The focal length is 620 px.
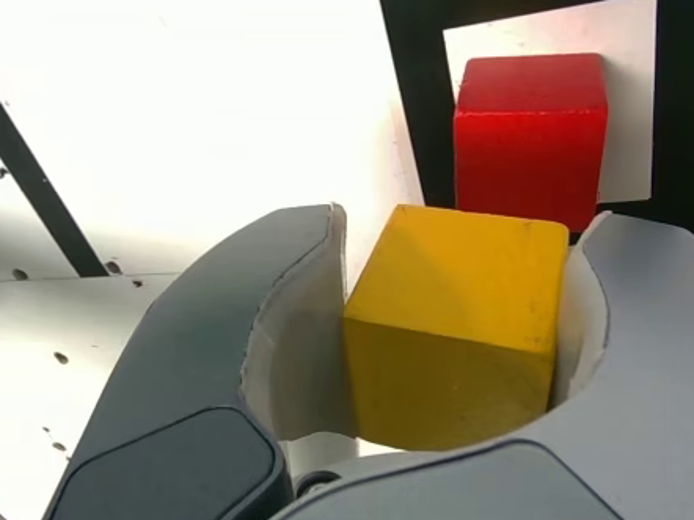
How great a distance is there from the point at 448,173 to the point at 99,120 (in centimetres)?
14.4

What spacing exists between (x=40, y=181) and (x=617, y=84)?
24.6 centimetres

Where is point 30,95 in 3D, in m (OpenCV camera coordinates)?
(-0.131, -0.068, 0.252)

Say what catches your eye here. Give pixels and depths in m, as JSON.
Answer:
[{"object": "red cube", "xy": [529, 139], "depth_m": 0.169}]

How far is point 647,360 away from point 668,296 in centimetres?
1.4

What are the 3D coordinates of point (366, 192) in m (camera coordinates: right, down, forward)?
(0.008, -0.026, 0.242)

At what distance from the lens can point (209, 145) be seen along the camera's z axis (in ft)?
0.807

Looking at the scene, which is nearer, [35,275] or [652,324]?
[652,324]

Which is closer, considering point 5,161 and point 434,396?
point 434,396

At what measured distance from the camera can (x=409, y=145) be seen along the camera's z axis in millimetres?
224

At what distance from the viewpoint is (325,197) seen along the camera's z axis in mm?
248

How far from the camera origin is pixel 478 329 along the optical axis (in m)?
0.101

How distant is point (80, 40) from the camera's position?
0.757ft

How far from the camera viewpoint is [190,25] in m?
0.216

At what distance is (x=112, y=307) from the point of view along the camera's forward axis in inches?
12.93

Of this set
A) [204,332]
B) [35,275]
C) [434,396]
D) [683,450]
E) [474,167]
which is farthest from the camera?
[35,275]

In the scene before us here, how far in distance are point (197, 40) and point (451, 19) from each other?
0.296ft

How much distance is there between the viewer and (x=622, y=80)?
192mm
